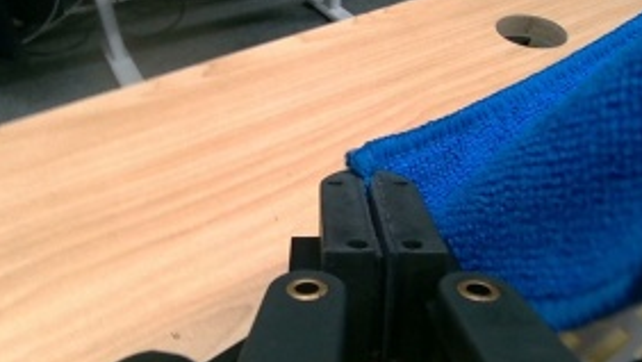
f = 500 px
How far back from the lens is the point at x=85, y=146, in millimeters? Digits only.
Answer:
258
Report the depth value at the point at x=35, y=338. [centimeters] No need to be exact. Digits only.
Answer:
18
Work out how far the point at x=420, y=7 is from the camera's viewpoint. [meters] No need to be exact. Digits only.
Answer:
0.38
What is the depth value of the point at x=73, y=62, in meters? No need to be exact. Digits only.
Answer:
1.51
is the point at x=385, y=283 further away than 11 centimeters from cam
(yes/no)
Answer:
No
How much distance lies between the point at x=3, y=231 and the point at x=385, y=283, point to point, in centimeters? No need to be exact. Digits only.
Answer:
20
